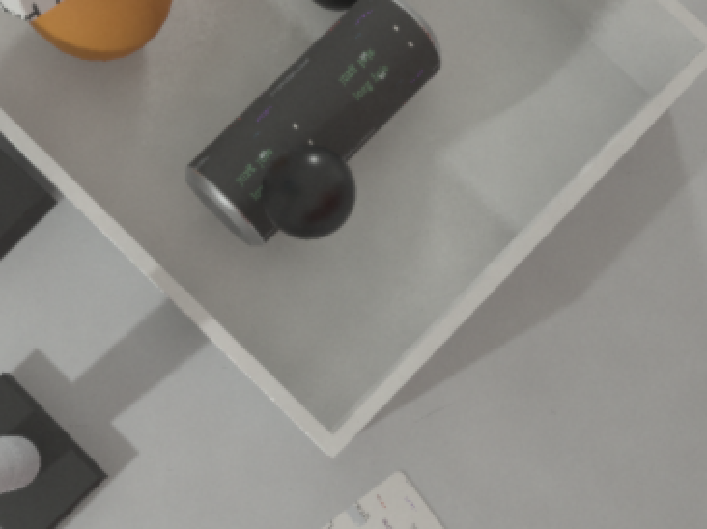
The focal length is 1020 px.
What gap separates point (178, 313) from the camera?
512mm

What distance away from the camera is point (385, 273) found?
519mm

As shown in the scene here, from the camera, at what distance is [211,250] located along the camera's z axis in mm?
515

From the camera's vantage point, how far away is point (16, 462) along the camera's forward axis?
44.0 centimetres

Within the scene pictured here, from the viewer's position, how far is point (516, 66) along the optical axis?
0.541m

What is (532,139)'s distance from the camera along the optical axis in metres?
0.535

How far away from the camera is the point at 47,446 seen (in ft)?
1.584

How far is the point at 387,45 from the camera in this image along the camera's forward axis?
1.582 ft
